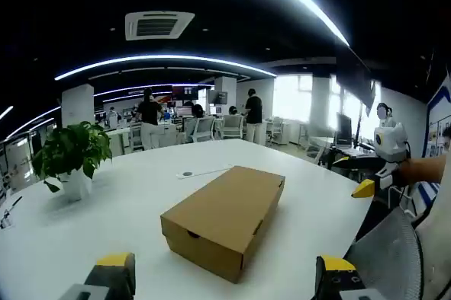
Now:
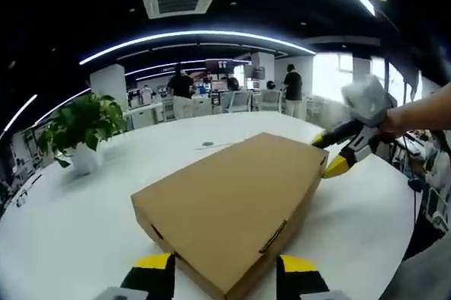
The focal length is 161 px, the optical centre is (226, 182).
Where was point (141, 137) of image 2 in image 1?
[125, 165]
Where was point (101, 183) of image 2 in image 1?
[98, 209]
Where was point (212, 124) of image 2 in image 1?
[185, 154]
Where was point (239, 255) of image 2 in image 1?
[245, 237]
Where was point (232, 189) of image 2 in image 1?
[230, 207]
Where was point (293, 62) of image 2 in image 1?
[254, 85]
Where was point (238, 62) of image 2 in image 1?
[201, 86]
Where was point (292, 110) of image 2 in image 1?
[253, 132]
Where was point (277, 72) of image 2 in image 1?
[238, 96]
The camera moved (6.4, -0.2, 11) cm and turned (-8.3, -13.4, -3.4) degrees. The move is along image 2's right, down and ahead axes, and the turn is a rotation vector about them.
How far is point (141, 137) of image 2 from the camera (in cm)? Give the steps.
In image 1: (125, 165)
Lens distortion: too large to triangulate
Depth by eye ≈ 72.1 cm
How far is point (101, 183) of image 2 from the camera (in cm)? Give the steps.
In image 1: (98, 209)
Lens distortion: too large to triangulate
Depth by eye ≈ 37.5 cm
